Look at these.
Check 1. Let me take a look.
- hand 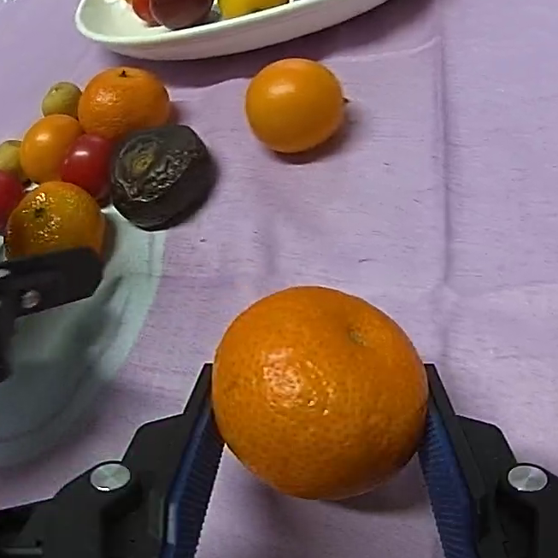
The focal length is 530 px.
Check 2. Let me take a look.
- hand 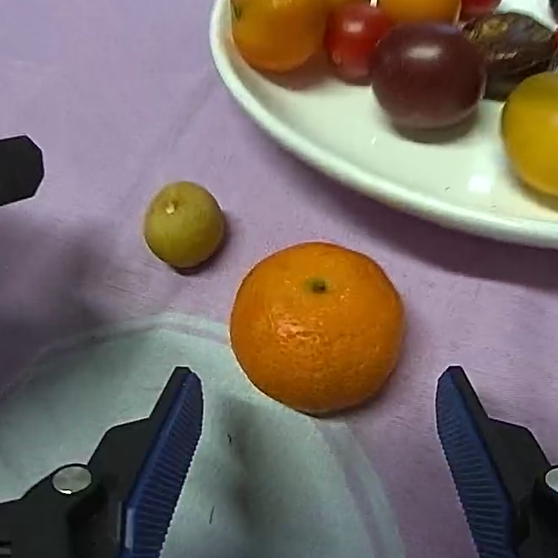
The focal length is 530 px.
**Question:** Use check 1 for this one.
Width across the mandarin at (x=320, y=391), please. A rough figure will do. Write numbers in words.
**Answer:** forty-two millimetres

